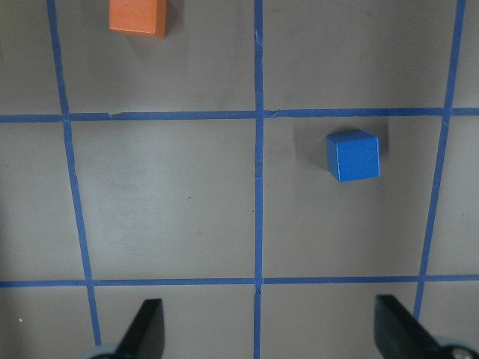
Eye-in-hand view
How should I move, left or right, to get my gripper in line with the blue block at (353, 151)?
Horizontally, the blue block at (353, 151) is offset from the gripper to the right.
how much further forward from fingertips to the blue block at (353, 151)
Depth-wise, along the approach, the blue block at (353, 151) lies in front of the fingers by 25.0 centimetres.
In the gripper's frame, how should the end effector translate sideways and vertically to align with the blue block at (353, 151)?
To line the gripper up with the blue block at (353, 151) in its own frame, it should move 11.7 centimetres right and 6.3 centimetres up.
